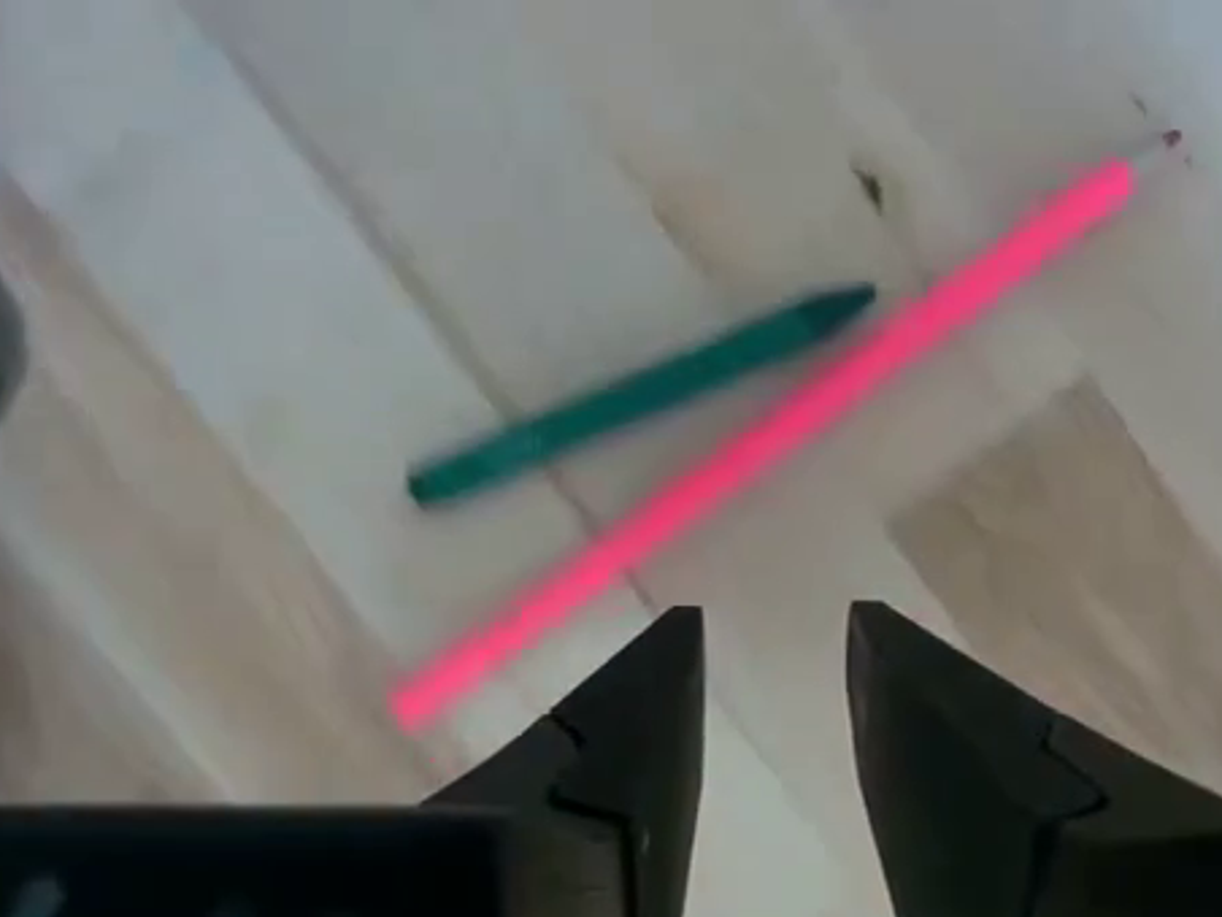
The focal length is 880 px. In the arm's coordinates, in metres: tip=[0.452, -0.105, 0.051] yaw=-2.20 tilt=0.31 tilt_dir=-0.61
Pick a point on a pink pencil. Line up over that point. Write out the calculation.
Pink pencil: pixel (774, 431)
Spot straight below the gripper: (759, 586)
Offset right in the image ≈ 0.002 m
Offset up in the image ≈ 0.029 m
Image right, in the arm's axes = (cos(yaw), sin(yaw)) = (cos(-2.20), sin(-2.20)) = (-0.589, -0.808)
Image up, in the arm's axes = (-sin(yaw), cos(yaw)) = (0.808, -0.589)
Move = offset right · image right + offset up · image up = 0.002 · (-0.589, -0.808) + 0.029 · (0.808, -0.589) = (0.022, -0.019) m
Goal = tip + move = (0.452, -0.105) + (0.022, -0.019) = (0.474, -0.124) m
Length of the move = √(0.022² + (-0.019)²) = 0.029 m
Already lined up (within 0.02 m)? 0.029 ≥ 0.02, so no
